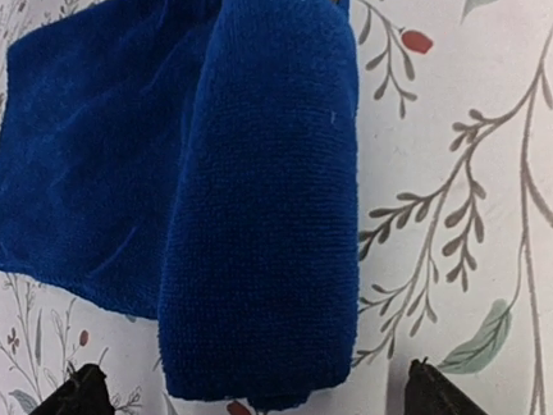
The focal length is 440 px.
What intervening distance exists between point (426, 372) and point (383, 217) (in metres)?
0.05

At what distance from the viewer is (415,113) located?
0.12 m

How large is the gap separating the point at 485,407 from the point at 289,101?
95mm

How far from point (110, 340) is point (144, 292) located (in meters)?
0.04

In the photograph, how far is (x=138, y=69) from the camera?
0.17 m

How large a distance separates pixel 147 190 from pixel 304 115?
0.09 metres

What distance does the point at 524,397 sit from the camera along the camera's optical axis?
97 mm

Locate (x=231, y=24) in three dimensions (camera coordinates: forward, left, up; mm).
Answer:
(96, 11, 43)

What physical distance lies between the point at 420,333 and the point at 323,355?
39 millimetres

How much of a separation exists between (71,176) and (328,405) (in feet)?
0.46

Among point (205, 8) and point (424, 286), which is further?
point (205, 8)

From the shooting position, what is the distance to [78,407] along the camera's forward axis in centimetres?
7.7

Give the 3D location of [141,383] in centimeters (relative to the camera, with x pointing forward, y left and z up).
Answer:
(15.7, 5.2, -7.0)

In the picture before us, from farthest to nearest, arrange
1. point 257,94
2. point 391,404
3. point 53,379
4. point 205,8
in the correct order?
point 53,379
point 205,8
point 391,404
point 257,94

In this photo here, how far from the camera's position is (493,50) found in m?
0.11

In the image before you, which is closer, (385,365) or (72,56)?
(385,365)

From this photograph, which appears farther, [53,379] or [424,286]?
[53,379]

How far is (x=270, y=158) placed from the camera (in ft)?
0.29

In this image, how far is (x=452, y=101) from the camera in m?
0.12

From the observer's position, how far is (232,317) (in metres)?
0.09

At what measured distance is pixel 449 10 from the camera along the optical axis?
0.12m

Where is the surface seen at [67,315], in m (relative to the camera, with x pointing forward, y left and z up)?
(0.184, 0.097, -0.052)

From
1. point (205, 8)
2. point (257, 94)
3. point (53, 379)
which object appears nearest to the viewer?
point (257, 94)
